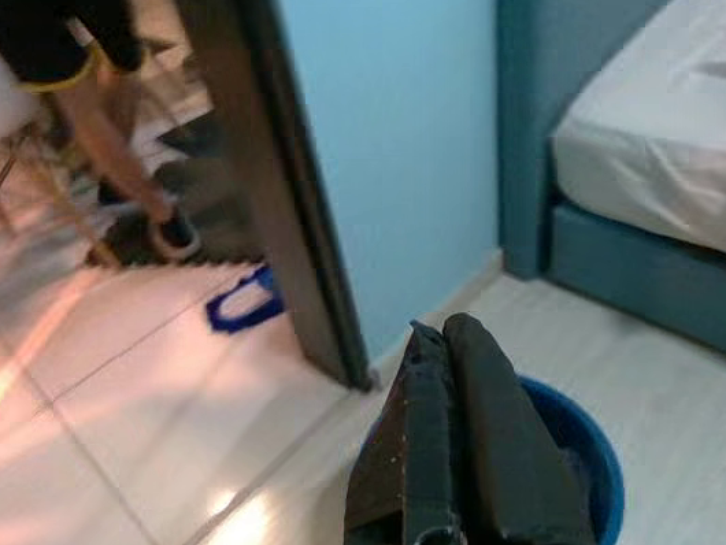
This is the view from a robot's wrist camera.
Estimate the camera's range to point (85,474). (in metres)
Looking through the camera, point (85,474) is about 1.012 m away.
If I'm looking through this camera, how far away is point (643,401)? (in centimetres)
Point (643,401) lies at roughly 94.5 cm from the camera.
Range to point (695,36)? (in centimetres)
The z-distance from the camera to point (695,36) is 100.7 cm.
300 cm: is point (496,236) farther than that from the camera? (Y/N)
N
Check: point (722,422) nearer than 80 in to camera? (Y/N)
Y
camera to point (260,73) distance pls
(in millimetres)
The z-distance from the camera to point (260,73) is 664 mm.
